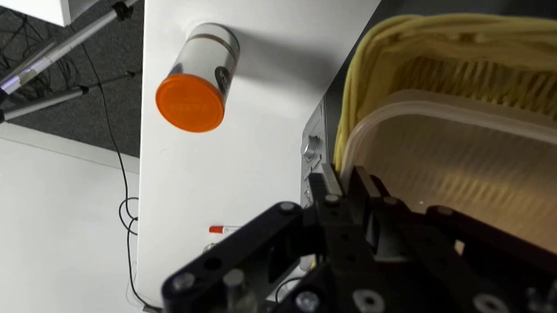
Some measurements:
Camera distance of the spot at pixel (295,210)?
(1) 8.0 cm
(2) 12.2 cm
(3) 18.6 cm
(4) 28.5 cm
2
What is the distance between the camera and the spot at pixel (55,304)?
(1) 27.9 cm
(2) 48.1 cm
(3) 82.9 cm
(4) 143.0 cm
4
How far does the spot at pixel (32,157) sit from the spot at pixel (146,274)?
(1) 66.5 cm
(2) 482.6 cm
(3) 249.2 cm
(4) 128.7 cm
4
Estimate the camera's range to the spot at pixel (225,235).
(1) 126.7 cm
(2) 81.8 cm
2
